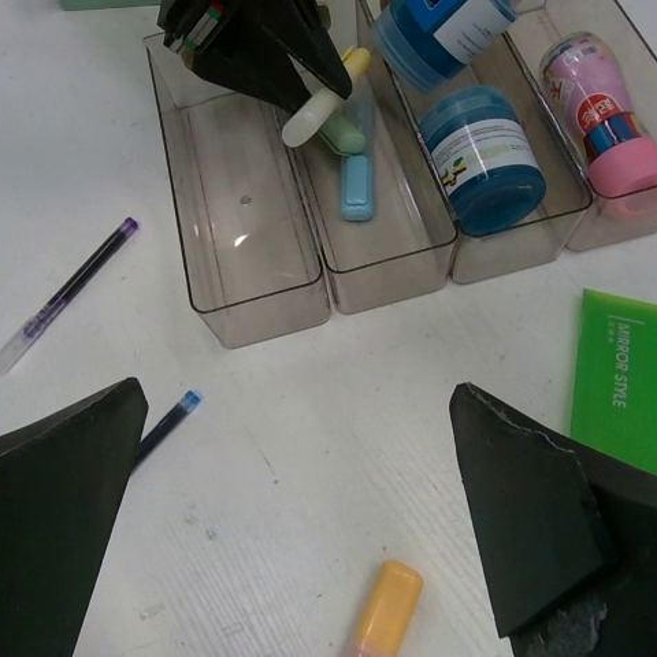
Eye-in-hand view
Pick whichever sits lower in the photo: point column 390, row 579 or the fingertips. Point column 390, row 579 is lower in the photo.
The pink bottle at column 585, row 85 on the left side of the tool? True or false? false
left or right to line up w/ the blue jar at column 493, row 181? Easy: right.
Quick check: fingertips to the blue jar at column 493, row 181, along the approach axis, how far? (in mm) 183 mm from the fingertips.
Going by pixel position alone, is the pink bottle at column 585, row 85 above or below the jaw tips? In the picture, the pink bottle at column 585, row 85 is above the jaw tips.
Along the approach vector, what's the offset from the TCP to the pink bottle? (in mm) It's 270 mm.
